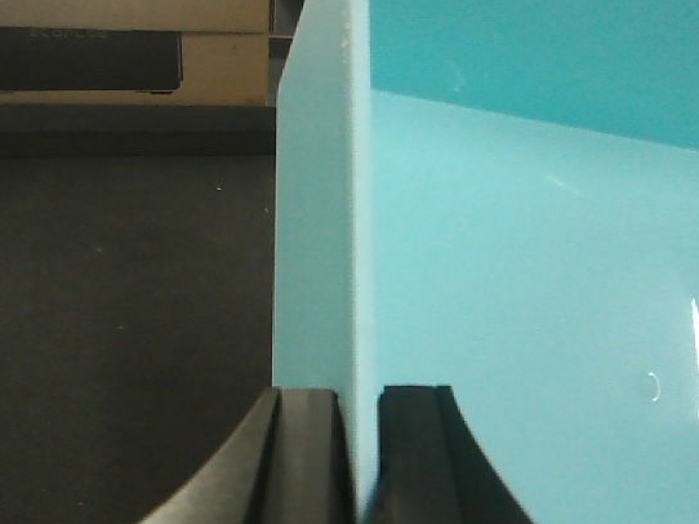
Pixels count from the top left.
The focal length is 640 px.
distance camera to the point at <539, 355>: 22.8 cm
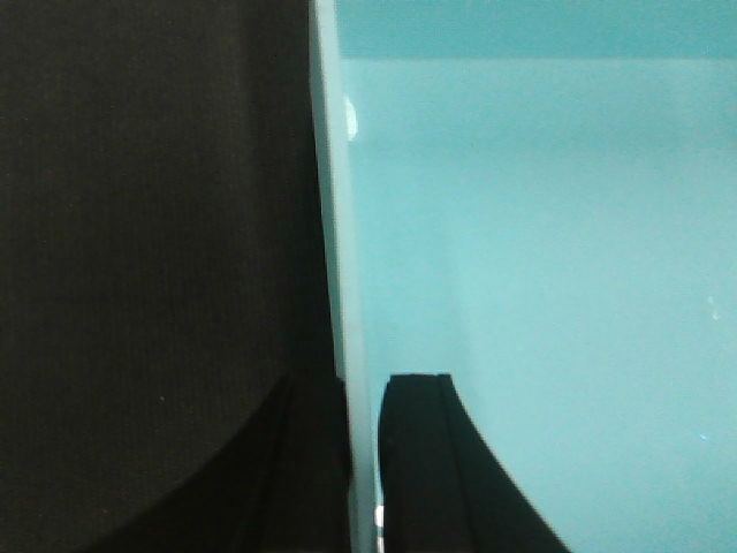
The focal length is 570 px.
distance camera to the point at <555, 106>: 24.2 cm
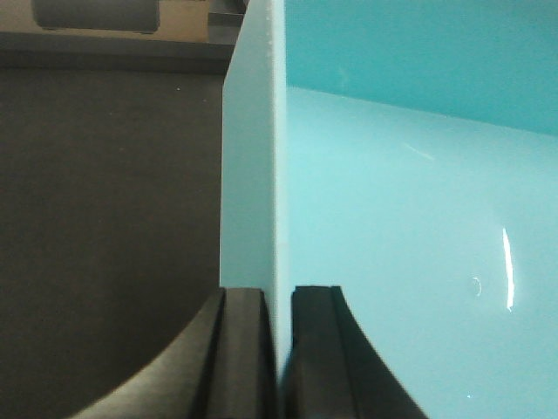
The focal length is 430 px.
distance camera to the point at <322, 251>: 21.9 cm
